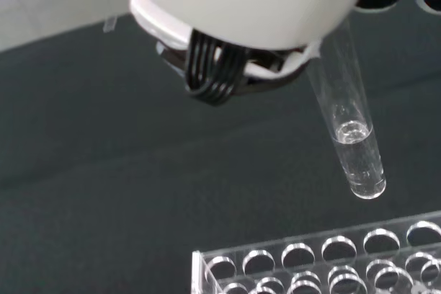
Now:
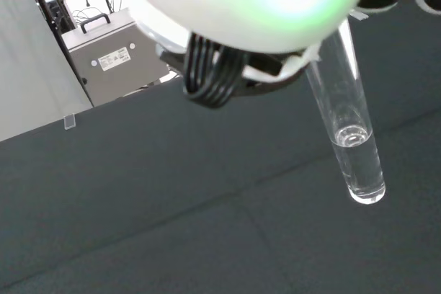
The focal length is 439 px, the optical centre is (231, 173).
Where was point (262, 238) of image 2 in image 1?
out of view
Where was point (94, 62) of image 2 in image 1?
out of view
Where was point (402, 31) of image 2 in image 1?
out of view
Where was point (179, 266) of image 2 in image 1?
[428, 136]
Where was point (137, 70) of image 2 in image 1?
out of view
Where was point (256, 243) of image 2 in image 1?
out of view
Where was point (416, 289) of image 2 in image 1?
out of view
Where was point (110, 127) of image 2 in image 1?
out of view
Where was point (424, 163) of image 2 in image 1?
out of view
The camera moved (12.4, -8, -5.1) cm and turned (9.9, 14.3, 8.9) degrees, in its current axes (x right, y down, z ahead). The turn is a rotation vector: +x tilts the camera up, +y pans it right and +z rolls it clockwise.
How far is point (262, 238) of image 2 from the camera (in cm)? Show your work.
Match in image 1: out of view, so can't triangulate
Estimated depth ~ 47.3 cm
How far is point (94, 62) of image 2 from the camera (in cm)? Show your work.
Match in image 1: out of view, so can't triangulate
Estimated depth ~ 157.4 cm
